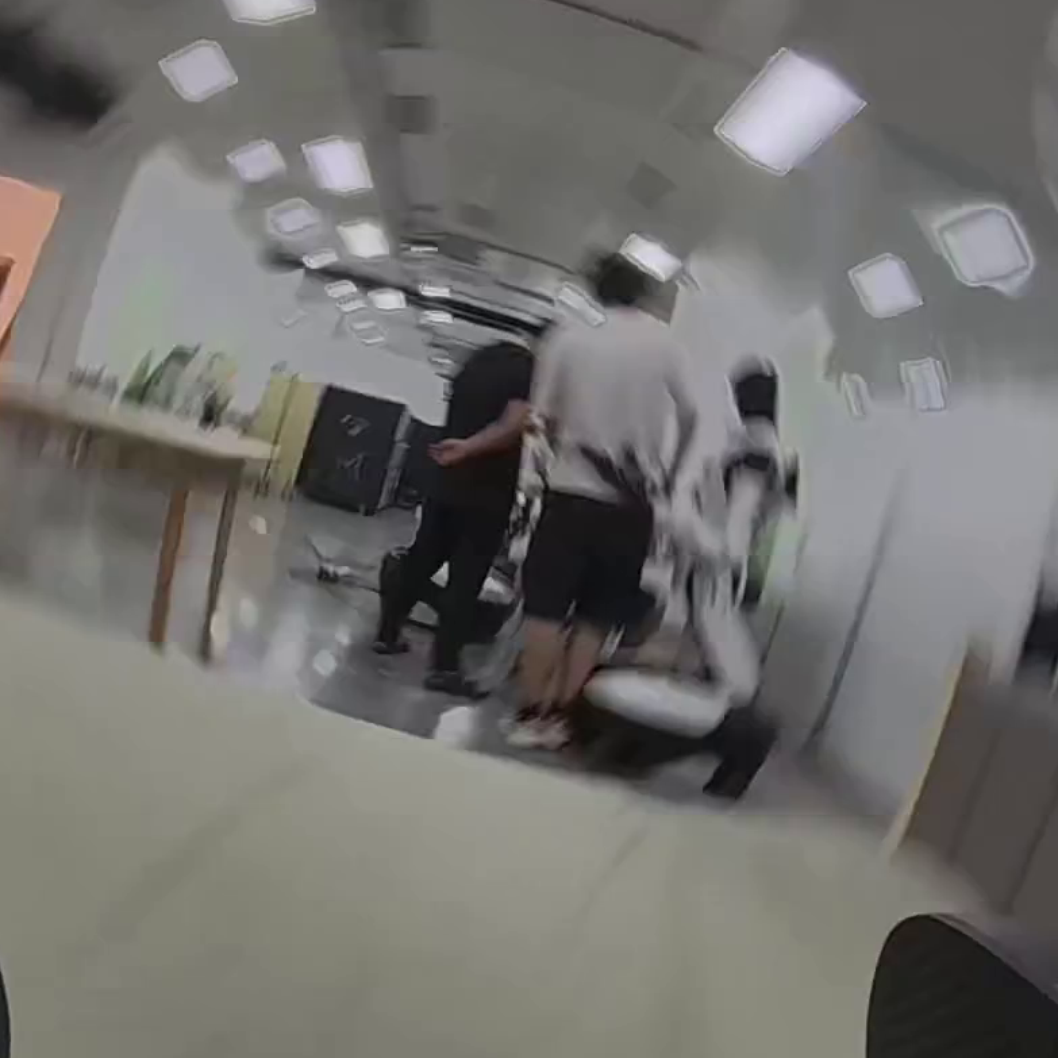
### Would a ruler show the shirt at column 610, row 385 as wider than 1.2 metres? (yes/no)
No

